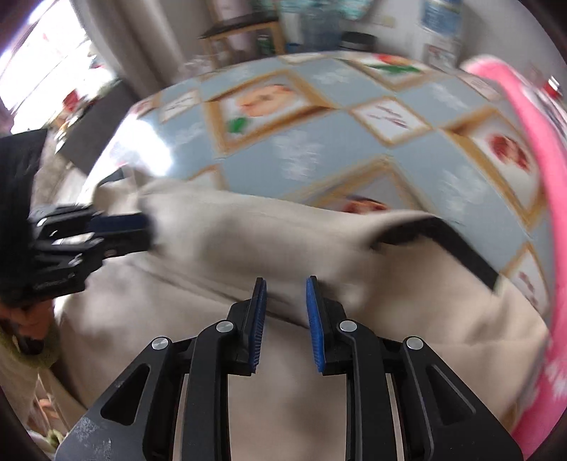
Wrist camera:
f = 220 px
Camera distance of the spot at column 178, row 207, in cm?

14.2

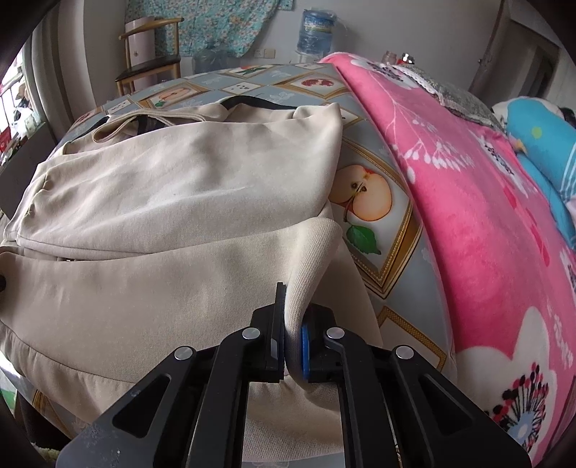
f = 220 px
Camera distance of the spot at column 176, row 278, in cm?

11.5

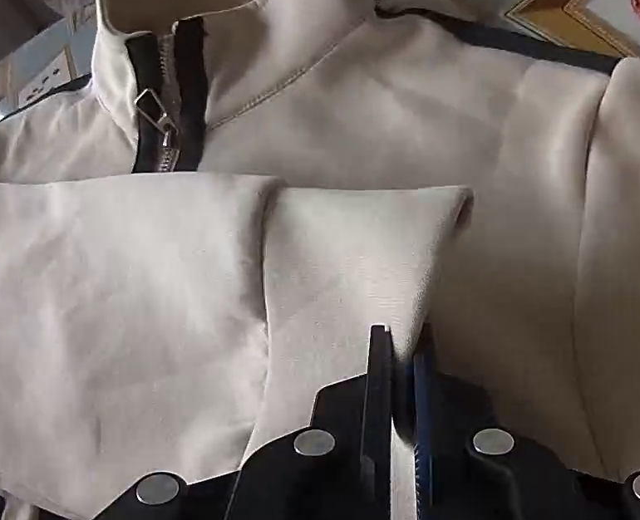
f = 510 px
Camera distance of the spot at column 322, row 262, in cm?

14.9

